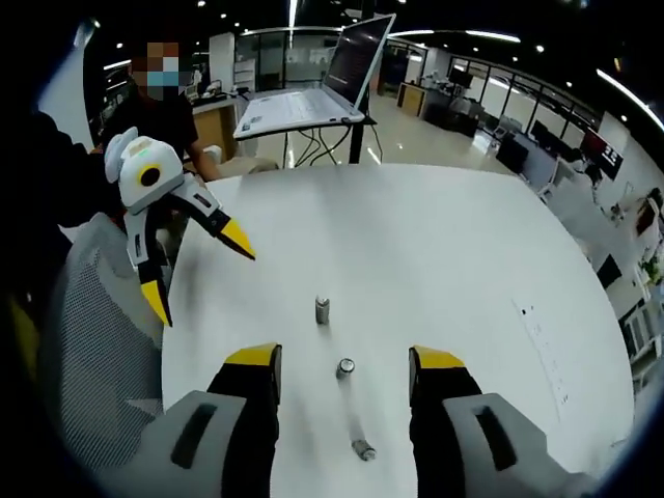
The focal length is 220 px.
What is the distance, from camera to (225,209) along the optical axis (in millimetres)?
402

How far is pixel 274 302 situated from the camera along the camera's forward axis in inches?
11.11

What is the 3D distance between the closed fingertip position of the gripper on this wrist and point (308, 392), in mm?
134

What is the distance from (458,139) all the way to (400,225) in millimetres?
4455

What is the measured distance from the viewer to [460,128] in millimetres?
3770

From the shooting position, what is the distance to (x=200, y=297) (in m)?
0.273

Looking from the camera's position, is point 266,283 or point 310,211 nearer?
point 266,283

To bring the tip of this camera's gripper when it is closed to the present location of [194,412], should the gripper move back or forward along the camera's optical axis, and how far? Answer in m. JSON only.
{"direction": "back", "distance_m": 0.079}

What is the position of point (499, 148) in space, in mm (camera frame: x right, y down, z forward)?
(3206, -2107, 3197)

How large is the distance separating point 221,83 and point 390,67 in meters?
4.142

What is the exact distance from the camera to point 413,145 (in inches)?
109.34

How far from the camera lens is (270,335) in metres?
0.251

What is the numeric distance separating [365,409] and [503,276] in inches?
13.66

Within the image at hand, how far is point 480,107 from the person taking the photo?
3626mm

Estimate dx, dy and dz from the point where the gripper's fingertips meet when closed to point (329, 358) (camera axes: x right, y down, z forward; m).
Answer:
(-0.017, 0.063, 0.115)

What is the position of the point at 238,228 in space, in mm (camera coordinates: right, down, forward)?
(-113, -27, 223)

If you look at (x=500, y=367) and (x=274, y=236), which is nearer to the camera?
(x=500, y=367)

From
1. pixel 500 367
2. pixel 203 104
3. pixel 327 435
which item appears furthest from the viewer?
pixel 203 104

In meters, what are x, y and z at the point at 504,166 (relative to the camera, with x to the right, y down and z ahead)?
(3.178, -1.681, 3.130)

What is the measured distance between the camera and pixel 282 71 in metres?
3.957

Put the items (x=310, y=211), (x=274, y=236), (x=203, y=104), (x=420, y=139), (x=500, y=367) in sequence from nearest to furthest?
(x=500, y=367), (x=274, y=236), (x=310, y=211), (x=203, y=104), (x=420, y=139)

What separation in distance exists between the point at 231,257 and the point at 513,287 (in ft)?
1.676

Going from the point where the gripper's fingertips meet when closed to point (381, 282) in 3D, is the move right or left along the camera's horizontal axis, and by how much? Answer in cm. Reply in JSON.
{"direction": "right", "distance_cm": 5.6}

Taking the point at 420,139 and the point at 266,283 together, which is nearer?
the point at 266,283

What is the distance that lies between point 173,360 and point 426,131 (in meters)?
4.491

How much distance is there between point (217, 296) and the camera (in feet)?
0.911

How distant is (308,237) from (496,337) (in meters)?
0.352
